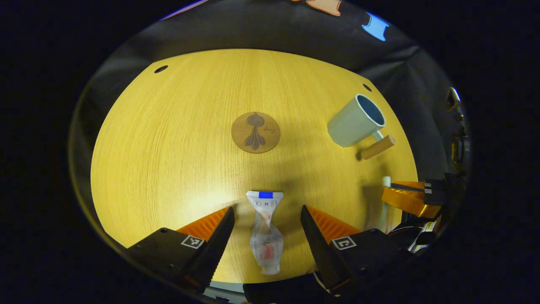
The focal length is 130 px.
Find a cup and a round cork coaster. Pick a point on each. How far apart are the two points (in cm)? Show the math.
Cup: pixel (357, 123), depth ≈ 18.2 cm
Round cork coaster: pixel (255, 132), depth ≈ 22.2 cm
Difference across the image ≈ 16.7 cm
Depth difference = 22.2 − 18.2 = 4.0 cm
Distance = √(difference across the image² + depth difference²) = √(16.7² + 4.0²) = 17.2 cm
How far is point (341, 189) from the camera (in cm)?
21.8
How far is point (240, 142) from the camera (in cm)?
21.0
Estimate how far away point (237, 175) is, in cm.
19.2
